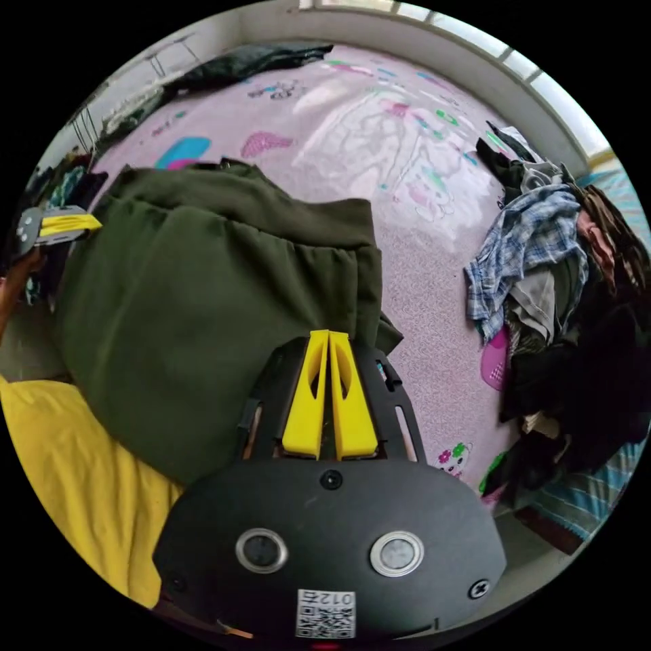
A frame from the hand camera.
### Check whether the distance from the camera to the spot at x=325, y=191 exceeds 40 cm.
Options: Yes | No
No

### Please report the distance between the lens and the spot at x=241, y=292.
Options: 16.3 cm | 4.1 cm | 8.2 cm
16.3 cm

### How far from the spot at x=448, y=373 is the spot at x=325, y=191?
Options: 34.0 cm | 91.5 cm | 55.8 cm
34.0 cm

### Camera-to-spot at x=473, y=443 range?
Options: 49.5 cm | 28.0 cm | 15.8 cm
28.0 cm

### Range to the spot at x=496, y=370?
Options: 101.0 cm | 53.4 cm | 28.2 cm
28.2 cm

